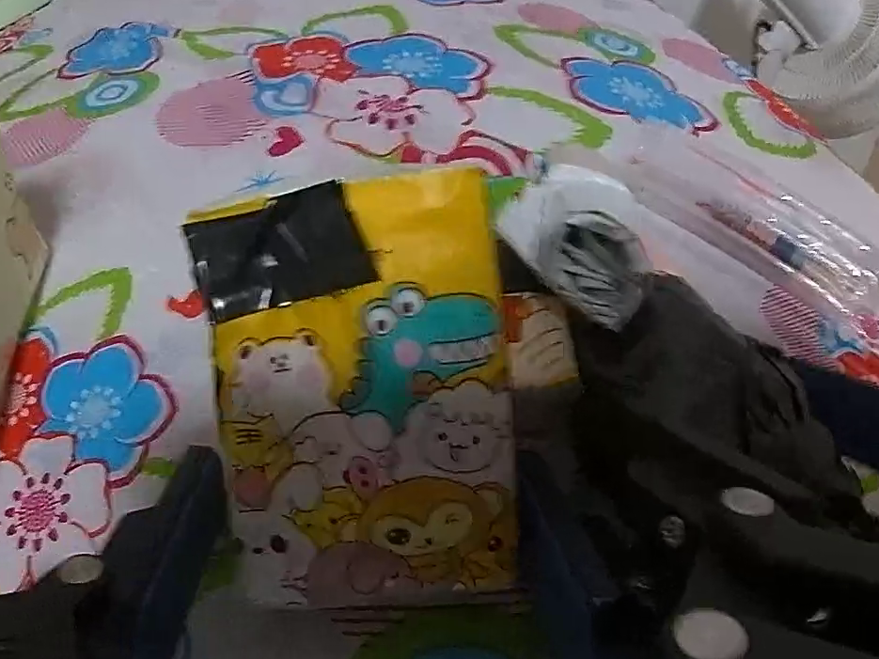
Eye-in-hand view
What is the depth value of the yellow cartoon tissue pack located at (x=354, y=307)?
It's 9.1 cm away.
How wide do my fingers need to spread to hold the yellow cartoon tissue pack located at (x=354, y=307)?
Approximately 4.8 cm.
